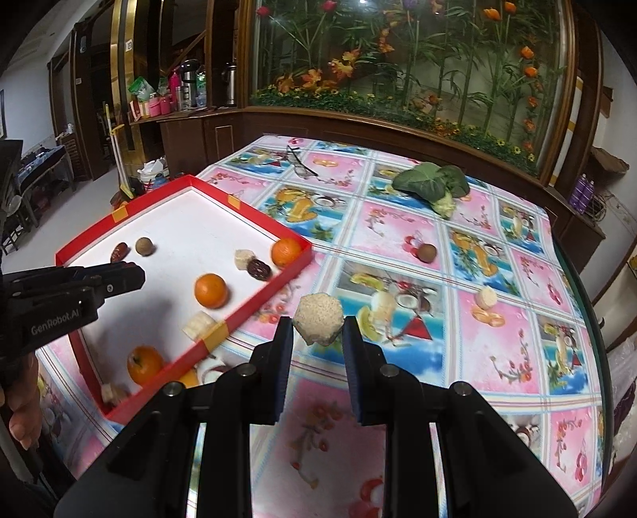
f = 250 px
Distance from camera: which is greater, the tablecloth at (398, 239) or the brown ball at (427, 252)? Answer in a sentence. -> In this photo, of the tablecloth at (398, 239) and the brown ball at (427, 252), the more distant one is the tablecloth.
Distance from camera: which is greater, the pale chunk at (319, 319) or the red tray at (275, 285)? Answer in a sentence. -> In this photo, of the pale chunk at (319, 319) and the red tray at (275, 285), the more distant one is the red tray.
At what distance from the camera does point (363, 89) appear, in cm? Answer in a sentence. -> The distance from the camera to point (363, 89) is 98.0 cm.
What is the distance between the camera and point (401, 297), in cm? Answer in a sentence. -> The depth of point (401, 297) is 24.0 cm.
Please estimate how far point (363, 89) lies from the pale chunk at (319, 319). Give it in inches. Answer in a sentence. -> As the crow flies, point (363, 89) to the pale chunk at (319, 319) is 49.4 in.
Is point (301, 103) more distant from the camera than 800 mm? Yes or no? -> Yes.
